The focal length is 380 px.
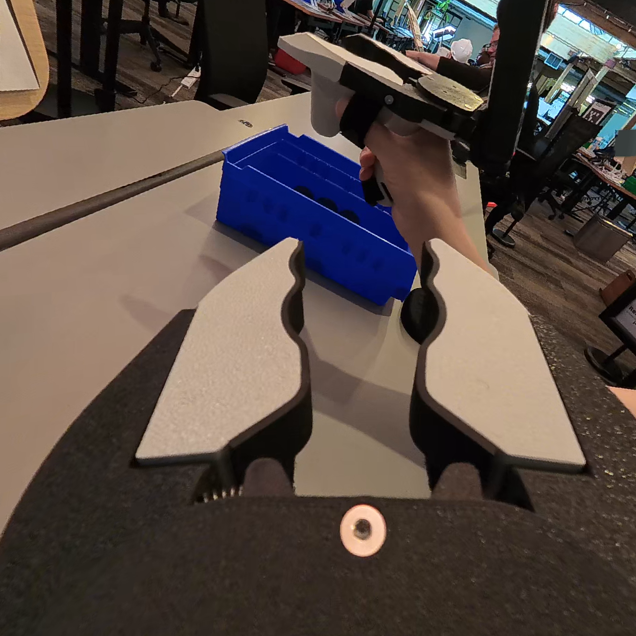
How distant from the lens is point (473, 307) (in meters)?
0.091

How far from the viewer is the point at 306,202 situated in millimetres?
458

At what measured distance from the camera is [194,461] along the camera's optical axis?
2.68 inches

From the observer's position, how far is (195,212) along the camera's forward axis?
1.727 feet

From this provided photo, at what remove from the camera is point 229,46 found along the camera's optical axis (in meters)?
1.221

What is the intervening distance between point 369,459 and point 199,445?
0.324 m

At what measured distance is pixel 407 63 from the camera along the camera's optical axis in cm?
27.7

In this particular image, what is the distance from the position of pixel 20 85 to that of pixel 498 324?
1.310ft

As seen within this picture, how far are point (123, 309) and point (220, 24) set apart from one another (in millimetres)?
1212

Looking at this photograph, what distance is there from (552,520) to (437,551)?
0.063 feet

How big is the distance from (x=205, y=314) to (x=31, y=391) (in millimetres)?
282

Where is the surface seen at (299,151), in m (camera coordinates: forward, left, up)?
(0.622, 0.029, 0.289)

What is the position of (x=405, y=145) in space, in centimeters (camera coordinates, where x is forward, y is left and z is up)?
(26.6, -6.8, 13.3)

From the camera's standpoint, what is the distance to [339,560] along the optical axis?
5.1cm

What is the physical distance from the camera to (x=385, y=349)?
1.566 feet

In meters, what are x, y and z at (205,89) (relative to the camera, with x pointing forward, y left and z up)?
(1.211, 0.367, 0.763)

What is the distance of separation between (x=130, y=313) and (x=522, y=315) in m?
0.370

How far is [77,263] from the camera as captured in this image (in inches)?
15.77
